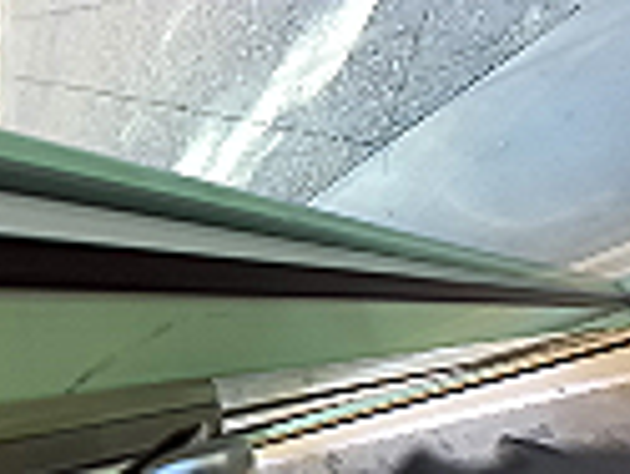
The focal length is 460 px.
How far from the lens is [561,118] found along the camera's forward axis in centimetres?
95.4

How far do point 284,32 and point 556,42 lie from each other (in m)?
0.744

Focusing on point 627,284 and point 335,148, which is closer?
point 627,284

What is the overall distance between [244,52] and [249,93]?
0.438ft

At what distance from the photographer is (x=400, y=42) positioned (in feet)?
3.791

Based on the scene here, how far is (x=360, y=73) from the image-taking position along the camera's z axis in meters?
1.230

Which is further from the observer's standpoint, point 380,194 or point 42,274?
point 380,194

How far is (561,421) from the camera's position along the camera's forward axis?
0.889 meters

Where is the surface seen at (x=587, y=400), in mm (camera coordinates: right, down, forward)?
(499, 302, 864)

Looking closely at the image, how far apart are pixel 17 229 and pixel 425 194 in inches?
42.86

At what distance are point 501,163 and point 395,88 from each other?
0.337 meters

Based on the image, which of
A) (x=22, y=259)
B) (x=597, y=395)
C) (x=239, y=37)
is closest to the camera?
(x=22, y=259)

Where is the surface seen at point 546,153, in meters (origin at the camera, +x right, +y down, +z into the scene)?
(0.480, -0.174, 0.973)

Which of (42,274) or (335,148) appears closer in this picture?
(42,274)

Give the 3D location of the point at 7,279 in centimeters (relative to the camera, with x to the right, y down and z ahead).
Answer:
(-9.1, 1.3, 13.0)

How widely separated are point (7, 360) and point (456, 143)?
1084 mm

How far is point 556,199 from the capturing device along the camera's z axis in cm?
97.1

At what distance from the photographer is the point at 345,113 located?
1271 millimetres

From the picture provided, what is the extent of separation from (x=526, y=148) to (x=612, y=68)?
8.02 inches

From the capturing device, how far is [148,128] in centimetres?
173.9

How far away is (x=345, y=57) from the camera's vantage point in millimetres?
1252

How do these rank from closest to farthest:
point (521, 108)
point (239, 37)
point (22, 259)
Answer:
point (22, 259), point (521, 108), point (239, 37)

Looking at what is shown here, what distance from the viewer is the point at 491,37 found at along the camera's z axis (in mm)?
1041
